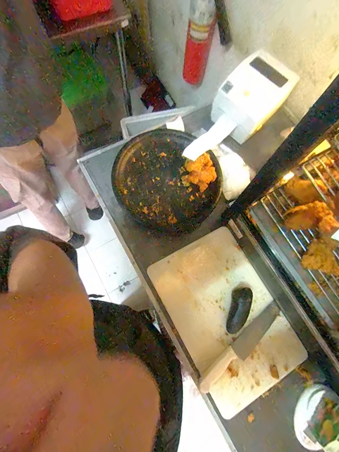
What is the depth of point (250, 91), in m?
0.691
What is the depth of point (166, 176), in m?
0.717
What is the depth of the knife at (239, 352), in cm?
63.0
